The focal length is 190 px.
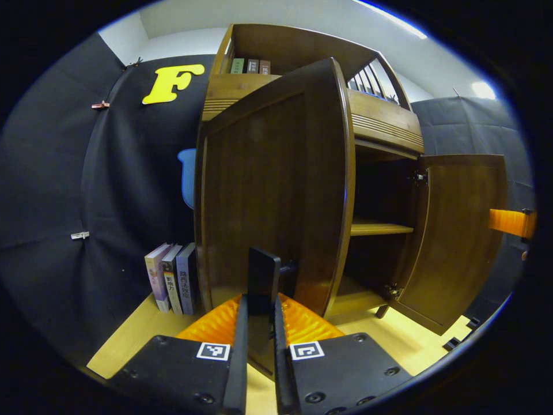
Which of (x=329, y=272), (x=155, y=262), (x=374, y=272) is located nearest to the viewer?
(x=329, y=272)

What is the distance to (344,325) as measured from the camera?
45.9 cm

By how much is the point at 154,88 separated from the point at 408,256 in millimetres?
1280

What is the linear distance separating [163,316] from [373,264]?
0.757 meters

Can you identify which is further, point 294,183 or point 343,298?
point 343,298

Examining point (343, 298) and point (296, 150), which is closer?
point (296, 150)

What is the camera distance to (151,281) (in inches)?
16.43

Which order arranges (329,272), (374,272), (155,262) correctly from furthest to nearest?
(374,272) > (155,262) > (329,272)

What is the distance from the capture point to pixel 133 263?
64.3 centimetres

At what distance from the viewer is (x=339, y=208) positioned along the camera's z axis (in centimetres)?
11.8

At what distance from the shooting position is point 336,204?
0.120m

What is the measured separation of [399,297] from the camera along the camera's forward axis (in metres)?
0.406

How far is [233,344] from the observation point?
6.2 cm

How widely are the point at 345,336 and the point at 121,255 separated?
955mm

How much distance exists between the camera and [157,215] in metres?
0.669

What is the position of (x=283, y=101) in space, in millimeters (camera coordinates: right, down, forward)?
(10, -119, 155)

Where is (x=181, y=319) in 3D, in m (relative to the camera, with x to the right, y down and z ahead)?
(-0.289, 0.404, 0.426)

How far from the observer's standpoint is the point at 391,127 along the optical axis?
1.157 feet

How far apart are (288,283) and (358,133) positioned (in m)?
0.358

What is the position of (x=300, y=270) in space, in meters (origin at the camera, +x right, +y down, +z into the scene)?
(0.021, 0.060, 0.145)

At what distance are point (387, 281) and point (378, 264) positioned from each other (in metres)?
0.084

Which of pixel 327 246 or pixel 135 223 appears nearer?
pixel 327 246

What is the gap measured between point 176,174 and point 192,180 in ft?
0.271
